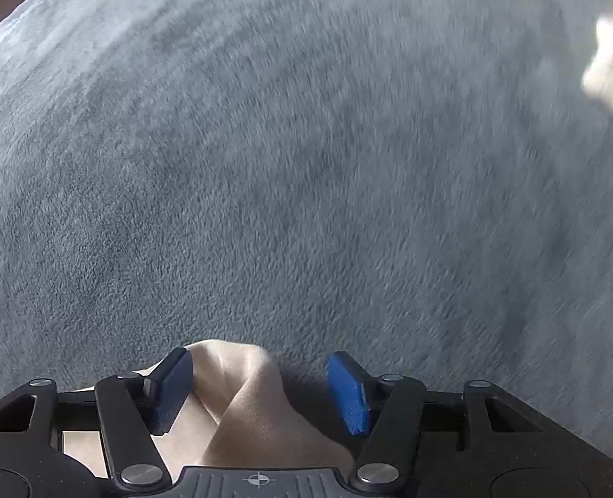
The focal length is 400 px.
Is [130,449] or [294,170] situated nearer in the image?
[130,449]

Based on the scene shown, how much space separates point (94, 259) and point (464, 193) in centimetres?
20.6

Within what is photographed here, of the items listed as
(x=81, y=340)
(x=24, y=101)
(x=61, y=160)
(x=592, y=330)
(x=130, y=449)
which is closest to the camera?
(x=130, y=449)

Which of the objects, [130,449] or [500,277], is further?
[500,277]

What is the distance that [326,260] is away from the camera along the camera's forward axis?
18.8cm

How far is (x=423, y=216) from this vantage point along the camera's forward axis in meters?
0.189

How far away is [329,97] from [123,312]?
16.7 cm

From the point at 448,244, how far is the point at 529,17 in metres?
0.215

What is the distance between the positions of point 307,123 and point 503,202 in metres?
0.114

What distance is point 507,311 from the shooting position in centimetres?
16.7

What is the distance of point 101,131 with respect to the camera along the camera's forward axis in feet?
0.798

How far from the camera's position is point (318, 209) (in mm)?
198

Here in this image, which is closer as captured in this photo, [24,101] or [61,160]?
[61,160]

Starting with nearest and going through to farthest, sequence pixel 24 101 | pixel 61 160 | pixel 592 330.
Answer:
pixel 592 330, pixel 61 160, pixel 24 101

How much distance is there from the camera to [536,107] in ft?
0.672

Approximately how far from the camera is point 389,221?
0.624 feet

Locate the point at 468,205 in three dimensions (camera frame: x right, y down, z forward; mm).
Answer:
(81, -22, 188)

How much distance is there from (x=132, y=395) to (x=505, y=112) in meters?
0.232

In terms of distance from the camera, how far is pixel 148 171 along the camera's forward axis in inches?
8.77

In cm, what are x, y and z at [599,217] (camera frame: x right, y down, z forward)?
(16.1, -1.9, 17.5)

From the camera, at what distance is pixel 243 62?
0.245 meters

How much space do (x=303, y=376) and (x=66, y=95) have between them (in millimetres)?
284

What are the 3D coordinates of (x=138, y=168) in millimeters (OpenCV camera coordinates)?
(-101, -50, 225)
